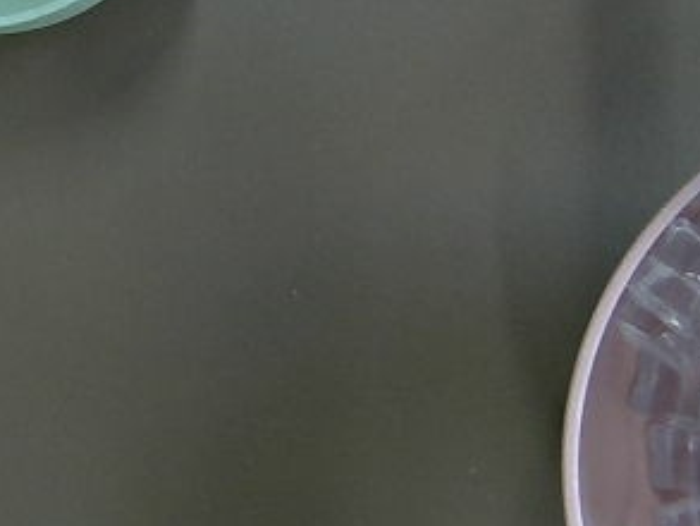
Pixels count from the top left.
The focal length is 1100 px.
<question>Distance from camera to the spot at pixel (538, 273): does it exceed 9 in? Write 1 for yes and 0 for no.</question>
<answer>1</answer>
<question>Please report the distance between the lens and the spot at pixel (421, 381). A rough figure will do.</question>
<answer>15 in or so.</answer>
<question>What's the range from the camera to the spot at pixel (168, 338)? A rough figure will do.</question>
<answer>15 in or so.</answer>
<question>Compute the depth of the spot at pixel (63, 314) in camera coordinates. A rough figure will do.</question>
<answer>15 in.</answer>
